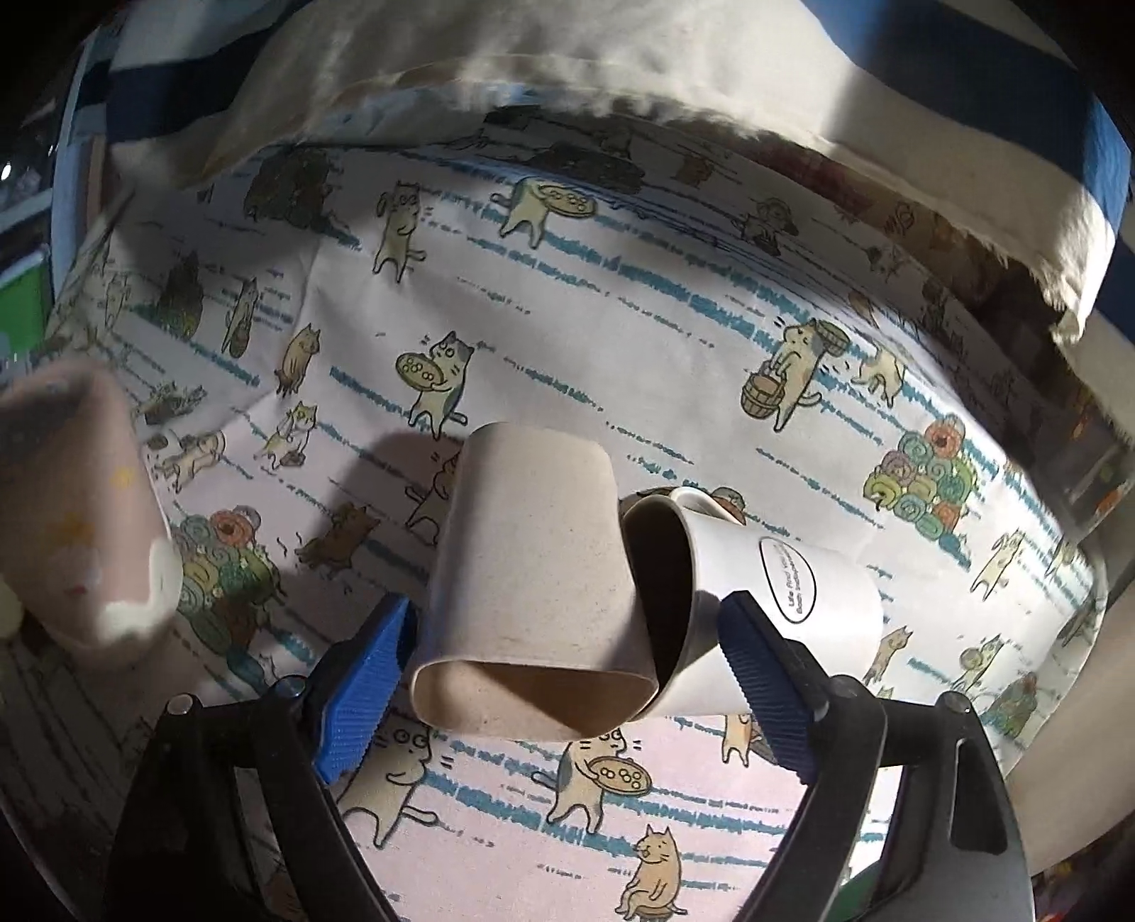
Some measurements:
Is the beige cup at (x=533, y=645) more than 0.03 meters wide, edge to edge? -> yes
What depth would a depth sensor at the camera report for the beige cup at (x=533, y=645)? -> Around 0.100 meters.
Taking depth into account, what's the distance between the beige cup at (x=533, y=645) and the cloth at (x=604, y=289)? -> I'd say 0.142 meters.
